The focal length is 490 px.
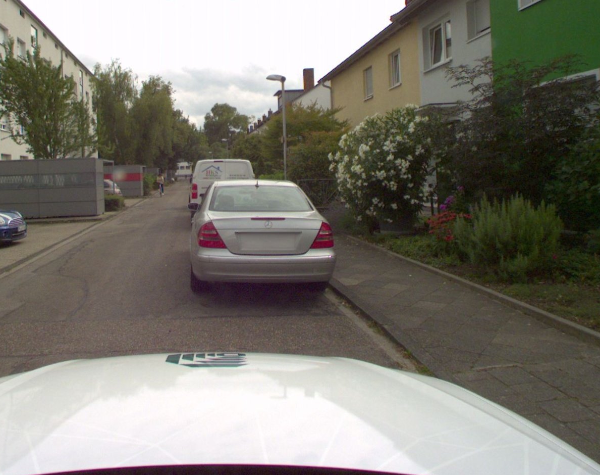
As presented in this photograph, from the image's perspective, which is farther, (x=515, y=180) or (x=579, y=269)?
(x=515, y=180)

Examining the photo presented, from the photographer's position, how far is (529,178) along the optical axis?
8114 millimetres

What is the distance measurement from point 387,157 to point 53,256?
667cm

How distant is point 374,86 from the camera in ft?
62.6

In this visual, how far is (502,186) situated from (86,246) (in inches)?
323

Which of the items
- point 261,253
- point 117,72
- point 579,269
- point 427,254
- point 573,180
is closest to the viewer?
point 261,253

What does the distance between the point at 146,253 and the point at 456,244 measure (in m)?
5.34

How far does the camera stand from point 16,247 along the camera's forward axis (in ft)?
34.5

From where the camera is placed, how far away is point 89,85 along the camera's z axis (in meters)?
53.1

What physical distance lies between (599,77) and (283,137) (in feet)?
40.7

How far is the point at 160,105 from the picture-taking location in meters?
45.2

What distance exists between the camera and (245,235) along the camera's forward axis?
5.59m

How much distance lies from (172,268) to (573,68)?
673 centimetres

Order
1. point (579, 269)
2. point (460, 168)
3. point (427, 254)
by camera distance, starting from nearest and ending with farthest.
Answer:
point (579, 269), point (427, 254), point (460, 168)

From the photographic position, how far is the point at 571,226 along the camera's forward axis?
7.79 m

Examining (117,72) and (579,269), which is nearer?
(579,269)

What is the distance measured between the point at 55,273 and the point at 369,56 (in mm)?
15629

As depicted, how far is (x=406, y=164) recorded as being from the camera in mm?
9274

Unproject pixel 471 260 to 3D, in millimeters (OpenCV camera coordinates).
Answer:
(2013, 240, 6761)

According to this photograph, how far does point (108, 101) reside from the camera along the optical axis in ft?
150

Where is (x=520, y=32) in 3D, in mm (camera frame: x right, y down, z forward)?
(4185, -4015, 10259)

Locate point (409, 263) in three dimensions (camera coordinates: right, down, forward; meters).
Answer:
(1.52, 0.33, 7.93)

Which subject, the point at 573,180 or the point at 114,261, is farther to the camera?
the point at 114,261
